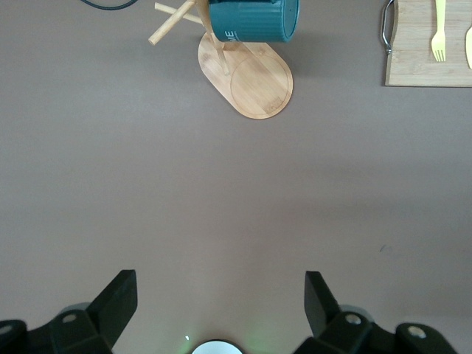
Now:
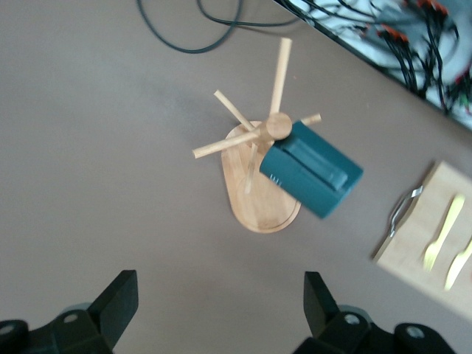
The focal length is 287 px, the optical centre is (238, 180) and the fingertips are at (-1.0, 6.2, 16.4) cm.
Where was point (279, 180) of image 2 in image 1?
[233, 32]
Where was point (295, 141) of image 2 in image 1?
out of view
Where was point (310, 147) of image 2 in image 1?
out of view
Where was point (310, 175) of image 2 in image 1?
[247, 3]
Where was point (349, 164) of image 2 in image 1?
out of view
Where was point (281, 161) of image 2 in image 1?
[222, 12]
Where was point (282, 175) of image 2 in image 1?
[232, 25]
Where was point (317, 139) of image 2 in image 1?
out of view
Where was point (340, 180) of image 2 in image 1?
out of view
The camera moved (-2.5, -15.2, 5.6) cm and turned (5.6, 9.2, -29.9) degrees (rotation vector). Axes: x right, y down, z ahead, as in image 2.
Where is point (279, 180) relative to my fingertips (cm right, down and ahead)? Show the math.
Same point in image 1: (233, 32)
Lens distortion: small
With the camera's turn undone = (233, 32) rotated by (-5.6, -9.2, 29.9) degrees = (254, 70)
Disparity in y = 70 - 180 = -110 px
Pixels from centre = 70 - 180 = -110 px
Depth = (focal length × move down - pixels from centre × move ahead) / disparity = (287 × (-15.2) - (-110) × 5.6) / (-110) = (-4362.4 - (-616)) / (-110) = -3746.4 / (-110) = 34.1 cm
Right of the camera = (x - centre x) × depth / focal length = (279 - 238) × 34.1 / 287 = 4.9 cm
Down from the camera = (y - centre y) × depth / focal length = (180 - 180) × 34.1 / 287 = 0.0 cm
Offset = (right, down, depth) - fingertips = (4.9, 0.0, 34.1) - (-1.0, 6.2, 16.4) = (5.9, -6.2, 17.7) cm
Between the fingers? no
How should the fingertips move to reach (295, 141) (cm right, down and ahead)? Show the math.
Same point in image 1: out of view, so can't triangulate
Depth ≈ 29.4 cm
Right of the camera = (x - centre x) × depth / focal length = (295 - 238) × 29.4 / 287 = 5.8 cm
Down from the camera = (y - centre y) × depth / focal length = (141 - 180) × 29.4 / 287 = -4.0 cm
Offset = (right, down, depth) - fingertips = (5.8, -4.0, 29.4) - (-1.0, 6.2, 16.4) = (6.8, -10.2, 13.0) cm
Between the fingers? no
